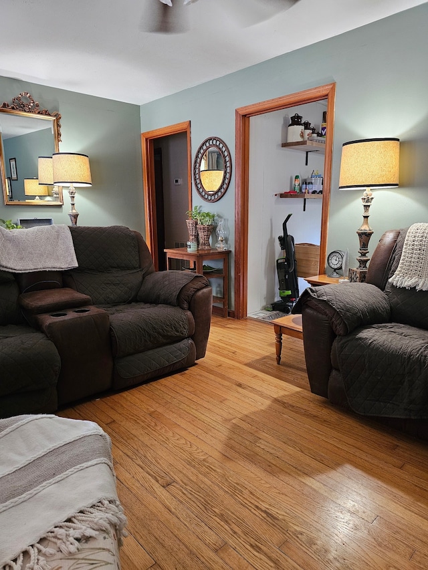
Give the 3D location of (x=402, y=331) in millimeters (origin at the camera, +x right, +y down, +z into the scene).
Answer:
(1014, 248, 2021)

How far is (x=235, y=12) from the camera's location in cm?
248

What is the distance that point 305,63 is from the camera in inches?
120

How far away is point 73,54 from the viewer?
3223 millimetres

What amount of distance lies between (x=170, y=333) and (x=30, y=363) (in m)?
0.90

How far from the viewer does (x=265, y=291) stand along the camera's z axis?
14.2 ft

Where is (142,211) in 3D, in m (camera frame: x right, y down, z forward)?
(-0.97, -0.99, 5.06)

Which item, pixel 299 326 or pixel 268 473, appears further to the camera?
pixel 299 326

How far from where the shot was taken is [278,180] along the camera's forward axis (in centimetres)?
423

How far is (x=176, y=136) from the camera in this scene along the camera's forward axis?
5277 mm

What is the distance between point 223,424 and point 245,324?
1866mm

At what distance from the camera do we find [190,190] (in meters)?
4.38

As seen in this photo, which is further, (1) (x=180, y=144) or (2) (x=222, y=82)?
(1) (x=180, y=144)

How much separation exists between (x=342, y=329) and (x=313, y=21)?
7.05ft

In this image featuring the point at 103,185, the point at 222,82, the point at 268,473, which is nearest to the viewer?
the point at 268,473

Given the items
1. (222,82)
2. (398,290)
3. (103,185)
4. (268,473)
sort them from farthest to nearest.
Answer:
(103,185)
(222,82)
(398,290)
(268,473)

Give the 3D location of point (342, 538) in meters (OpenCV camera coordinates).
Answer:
(0.44, 0.87, 1.29)

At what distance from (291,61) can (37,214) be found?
298cm

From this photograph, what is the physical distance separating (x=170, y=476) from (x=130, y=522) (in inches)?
10.7

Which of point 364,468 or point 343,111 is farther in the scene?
point 343,111

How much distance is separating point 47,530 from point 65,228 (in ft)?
7.83

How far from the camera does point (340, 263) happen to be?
297 centimetres

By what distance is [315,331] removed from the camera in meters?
2.13
